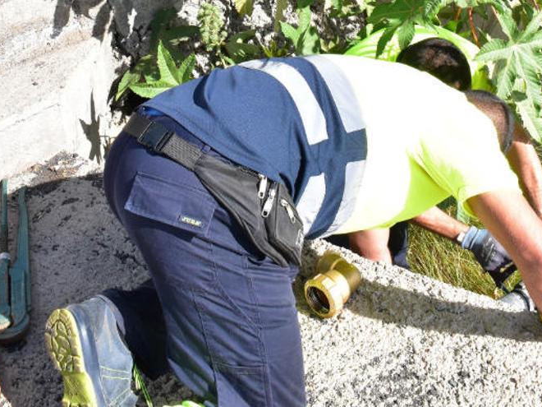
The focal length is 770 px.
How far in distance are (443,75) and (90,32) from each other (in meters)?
1.64

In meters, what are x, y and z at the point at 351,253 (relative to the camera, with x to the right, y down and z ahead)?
(0.27, 0.17, 2.56)

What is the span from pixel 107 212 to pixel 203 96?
104cm

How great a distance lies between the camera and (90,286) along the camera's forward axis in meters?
2.41

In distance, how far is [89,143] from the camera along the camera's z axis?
3.13 metres

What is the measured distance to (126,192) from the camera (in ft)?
5.76

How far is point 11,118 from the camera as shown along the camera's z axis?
2.69 m

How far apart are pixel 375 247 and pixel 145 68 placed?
1268mm

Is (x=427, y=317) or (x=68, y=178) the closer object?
(x=427, y=317)

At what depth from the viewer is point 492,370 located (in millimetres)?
2144

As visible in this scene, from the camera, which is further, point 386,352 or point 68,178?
point 68,178

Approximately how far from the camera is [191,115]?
5.68 ft

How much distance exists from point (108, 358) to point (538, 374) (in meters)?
1.15

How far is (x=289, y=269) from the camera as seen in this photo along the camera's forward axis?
194 cm

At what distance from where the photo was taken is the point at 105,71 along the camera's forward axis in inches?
130

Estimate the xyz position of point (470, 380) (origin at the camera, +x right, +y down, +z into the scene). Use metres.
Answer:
(0.55, 0.49, 2.13)

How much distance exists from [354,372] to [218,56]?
1.85 metres

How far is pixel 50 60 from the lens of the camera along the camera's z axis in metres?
2.98

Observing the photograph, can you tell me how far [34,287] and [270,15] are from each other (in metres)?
1.79

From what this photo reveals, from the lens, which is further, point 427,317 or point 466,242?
point 466,242

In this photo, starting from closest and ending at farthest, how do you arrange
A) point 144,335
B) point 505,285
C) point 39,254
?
point 144,335 < point 39,254 < point 505,285

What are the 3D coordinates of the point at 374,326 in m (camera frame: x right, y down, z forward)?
(0.31, 0.37, 2.31)

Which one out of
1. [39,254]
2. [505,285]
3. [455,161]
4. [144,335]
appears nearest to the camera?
[455,161]
